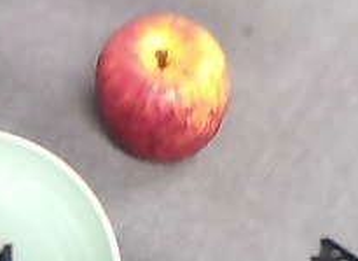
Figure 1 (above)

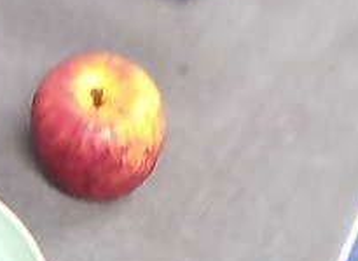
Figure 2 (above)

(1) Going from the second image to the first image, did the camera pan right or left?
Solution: left
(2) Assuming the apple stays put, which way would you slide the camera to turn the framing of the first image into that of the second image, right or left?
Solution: right
